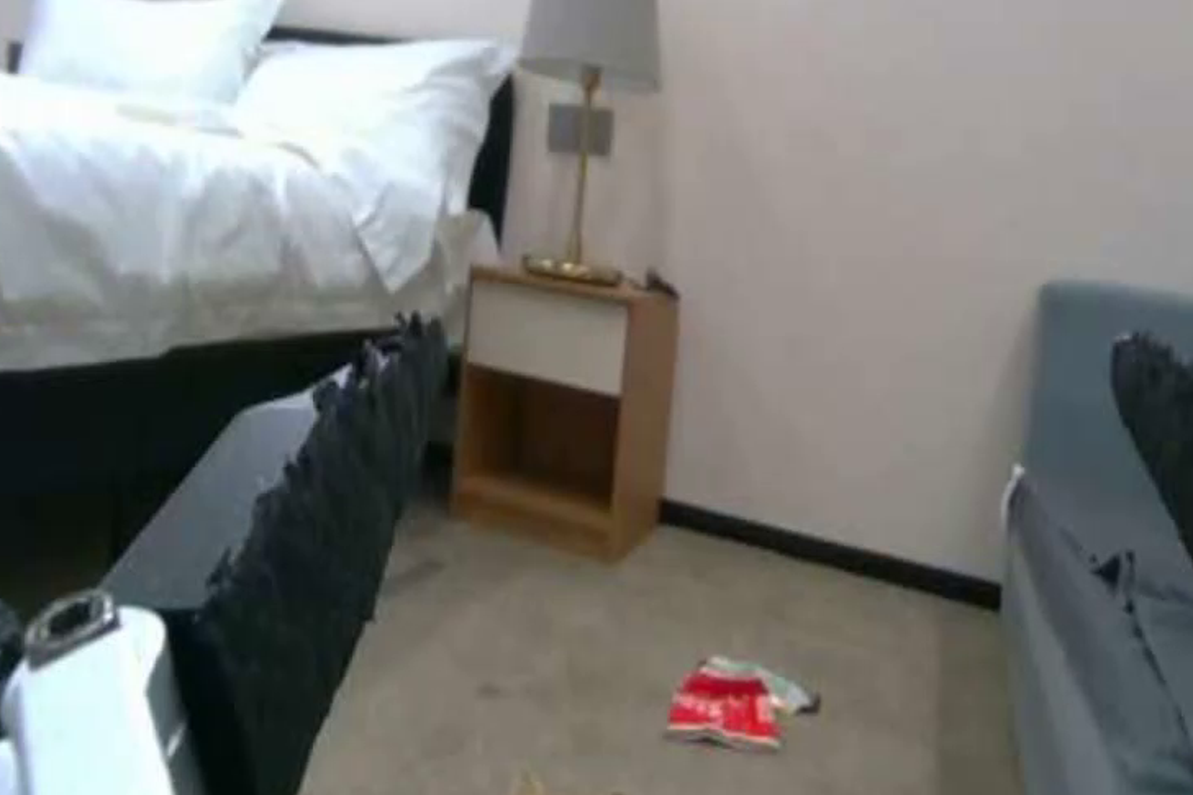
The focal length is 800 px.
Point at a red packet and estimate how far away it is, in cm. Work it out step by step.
Location: (715, 707)
Edges: (672, 702), (776, 718)
Size in the image = √((776 − 672)² + (718 − 702)²) = 105 px
Actual size ≈ 15.9 cm
Depth = focal length × actual size ÷ size in the image = 800 × 15.9 ÷ 105 = 121.1 cm
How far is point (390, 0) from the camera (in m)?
2.194
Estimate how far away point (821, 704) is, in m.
1.332
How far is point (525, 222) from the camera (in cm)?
212.1
